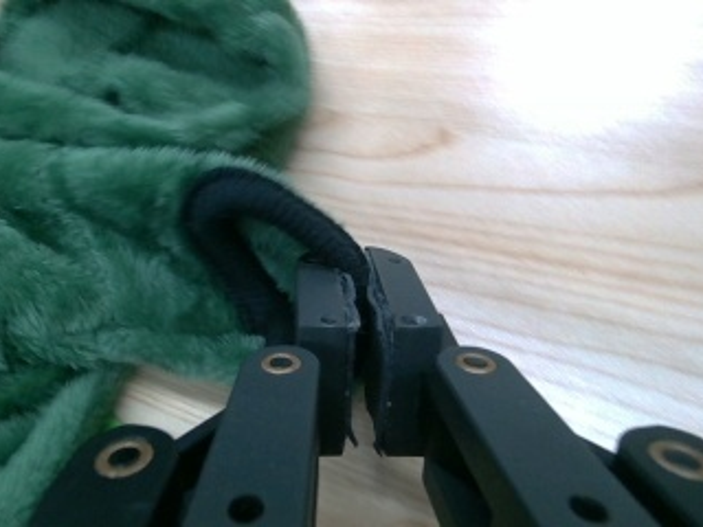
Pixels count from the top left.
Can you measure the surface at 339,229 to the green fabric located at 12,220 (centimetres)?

Around 7.4 cm.

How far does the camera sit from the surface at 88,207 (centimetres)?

Estimated at 9.7 cm.

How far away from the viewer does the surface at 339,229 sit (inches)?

It's about 3.6 in away.

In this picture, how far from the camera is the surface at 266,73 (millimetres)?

It's about 126 mm away.

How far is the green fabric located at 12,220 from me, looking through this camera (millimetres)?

The green fabric located at 12,220 sits about 101 mm away.

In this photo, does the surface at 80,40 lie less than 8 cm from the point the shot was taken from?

no

